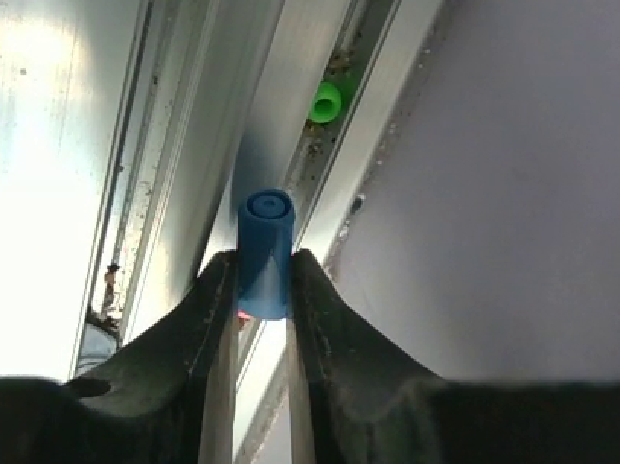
Comparing how far the metal rail and the blue cap are from the camera, the farther is the blue cap.
The maximum extent of the blue cap is roughly 0.028 m.
From the image, the width of the blue cap is estimated at 0.011 m.
The real-world distance between the metal rail at [70, 37] and the blue cap at [265, 250] is approximately 0.060 m.
